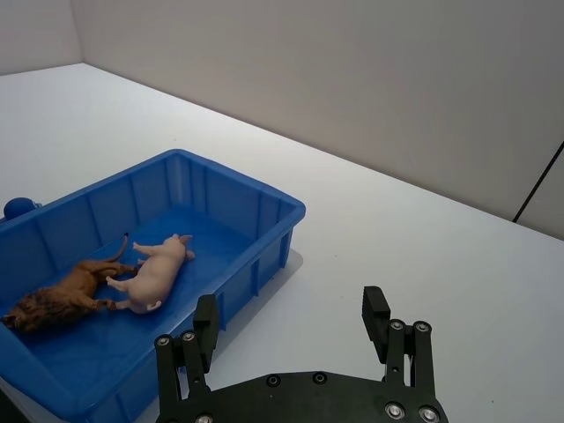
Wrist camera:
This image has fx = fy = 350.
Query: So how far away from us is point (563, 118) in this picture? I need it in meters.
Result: Somewhere near 0.400 m.
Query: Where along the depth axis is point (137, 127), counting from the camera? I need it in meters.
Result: Depth: 0.589 m.
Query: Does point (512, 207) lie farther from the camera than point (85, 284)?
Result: yes
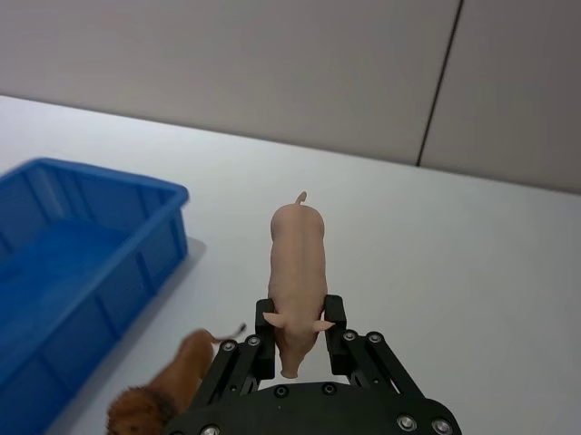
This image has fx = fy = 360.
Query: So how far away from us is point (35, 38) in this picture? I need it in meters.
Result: Somewhere near 0.583 m.
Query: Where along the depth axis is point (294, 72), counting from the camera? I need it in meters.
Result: Depth: 0.493 m.
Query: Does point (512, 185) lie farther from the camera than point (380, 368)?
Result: yes
